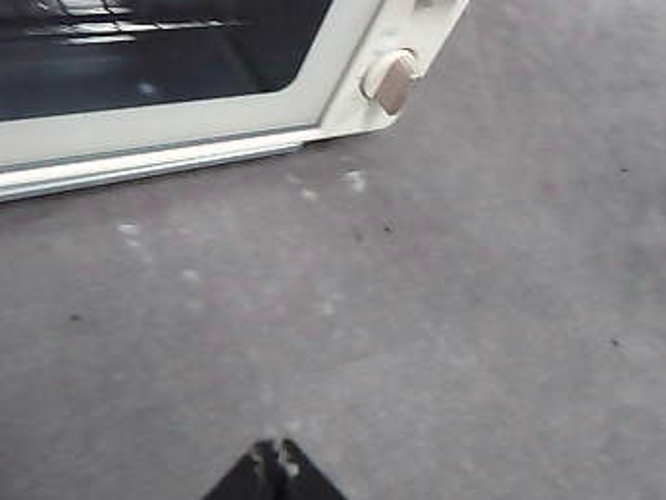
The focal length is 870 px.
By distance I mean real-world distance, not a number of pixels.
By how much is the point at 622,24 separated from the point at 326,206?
0.454m

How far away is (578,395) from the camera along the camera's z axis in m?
0.538

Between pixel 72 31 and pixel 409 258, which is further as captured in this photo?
pixel 409 258

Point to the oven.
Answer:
[89,4]

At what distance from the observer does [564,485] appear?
0.492 metres

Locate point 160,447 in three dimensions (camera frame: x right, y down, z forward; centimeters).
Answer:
(-8.2, 9.4, 40.9)

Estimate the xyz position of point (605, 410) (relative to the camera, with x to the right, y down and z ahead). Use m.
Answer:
(0.164, 0.098, 0.539)

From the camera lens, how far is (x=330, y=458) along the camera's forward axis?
44.1 centimetres

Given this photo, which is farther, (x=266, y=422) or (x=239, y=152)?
(x=239, y=152)

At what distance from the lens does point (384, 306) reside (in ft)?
1.706

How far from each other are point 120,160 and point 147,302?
0.259ft

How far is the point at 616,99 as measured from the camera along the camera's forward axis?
2.537 feet

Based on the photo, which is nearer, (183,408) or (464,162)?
(183,408)

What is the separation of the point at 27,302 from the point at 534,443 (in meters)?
0.288

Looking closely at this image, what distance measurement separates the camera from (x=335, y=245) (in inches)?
21.11

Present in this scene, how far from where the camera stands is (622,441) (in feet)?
1.733

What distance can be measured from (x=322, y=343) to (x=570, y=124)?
0.342m

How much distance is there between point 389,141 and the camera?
0.618 meters
